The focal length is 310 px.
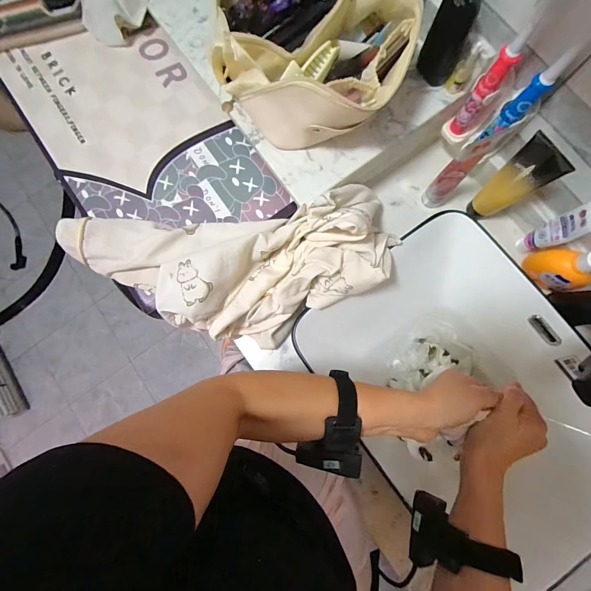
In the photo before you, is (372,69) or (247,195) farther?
(247,195)

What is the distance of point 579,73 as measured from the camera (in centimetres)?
32.2

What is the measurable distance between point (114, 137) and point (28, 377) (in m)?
1.021

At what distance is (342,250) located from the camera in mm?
430

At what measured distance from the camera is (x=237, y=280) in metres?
0.445

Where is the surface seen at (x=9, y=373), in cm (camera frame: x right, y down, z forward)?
(-95.3, 25.9, 102.1)

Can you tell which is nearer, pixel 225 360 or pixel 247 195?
pixel 247 195

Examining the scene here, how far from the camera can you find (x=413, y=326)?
0.518 m

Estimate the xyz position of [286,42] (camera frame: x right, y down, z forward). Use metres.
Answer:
(-0.011, -0.331, 0.400)

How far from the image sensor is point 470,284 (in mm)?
478

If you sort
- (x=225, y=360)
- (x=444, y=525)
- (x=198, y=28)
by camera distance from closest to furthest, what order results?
(x=444, y=525), (x=198, y=28), (x=225, y=360)

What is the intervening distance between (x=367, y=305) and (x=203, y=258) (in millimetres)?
263

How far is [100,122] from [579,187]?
670 millimetres

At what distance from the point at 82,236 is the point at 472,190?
1.923 feet

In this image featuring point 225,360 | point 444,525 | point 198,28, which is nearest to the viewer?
point 444,525

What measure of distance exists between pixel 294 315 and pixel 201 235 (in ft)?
0.578

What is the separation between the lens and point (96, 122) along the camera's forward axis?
0.458m

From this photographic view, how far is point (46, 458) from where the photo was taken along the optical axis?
0.148 m

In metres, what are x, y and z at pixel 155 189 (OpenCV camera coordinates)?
(-0.207, -0.156, 0.452)

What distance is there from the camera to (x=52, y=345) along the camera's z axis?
109.4cm

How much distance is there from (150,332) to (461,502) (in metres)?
1.106

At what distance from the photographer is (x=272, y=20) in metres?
0.389

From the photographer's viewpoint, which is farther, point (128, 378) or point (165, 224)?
point (128, 378)
